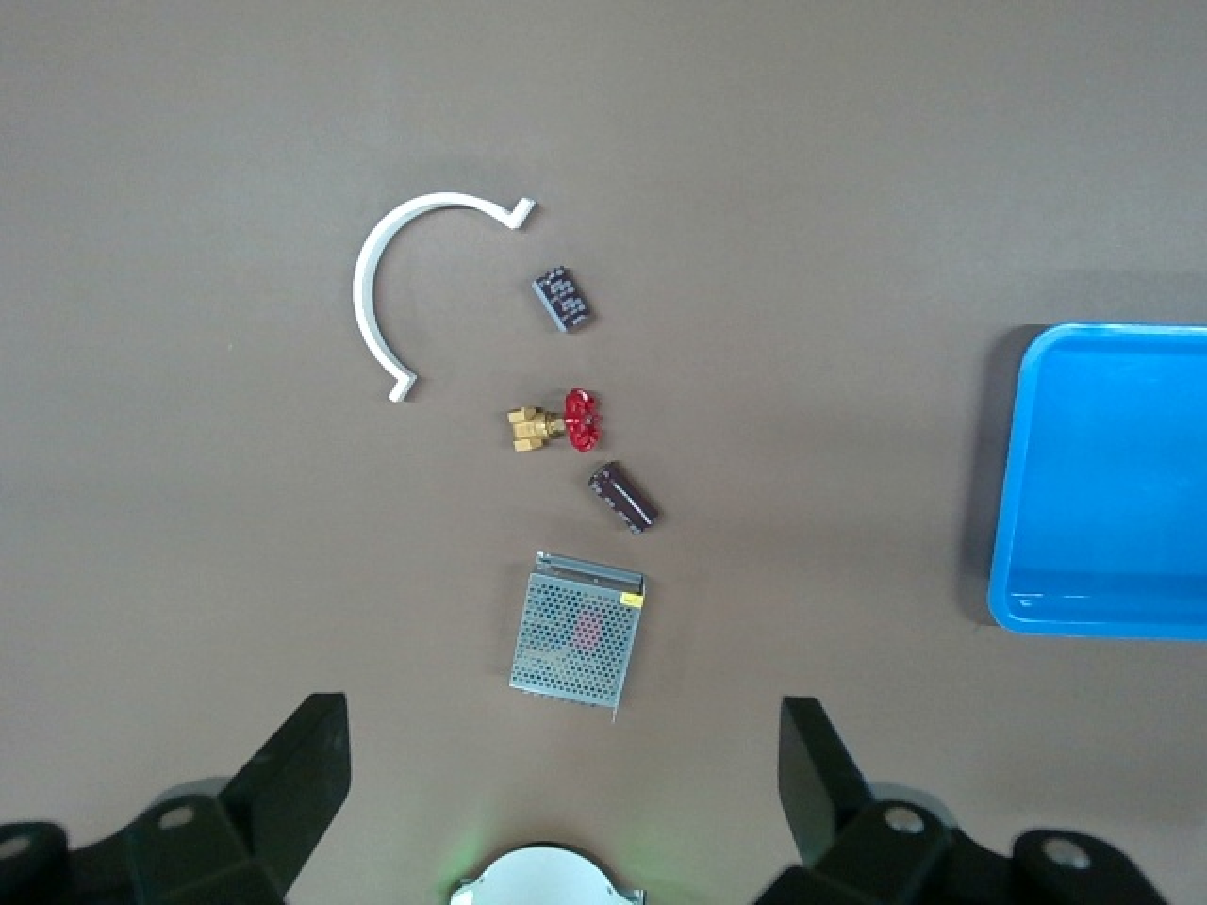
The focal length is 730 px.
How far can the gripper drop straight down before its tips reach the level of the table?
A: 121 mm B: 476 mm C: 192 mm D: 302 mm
B
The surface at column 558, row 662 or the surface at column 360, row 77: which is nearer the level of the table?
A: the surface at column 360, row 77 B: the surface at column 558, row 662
A
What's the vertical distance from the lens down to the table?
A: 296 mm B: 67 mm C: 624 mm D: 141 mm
C
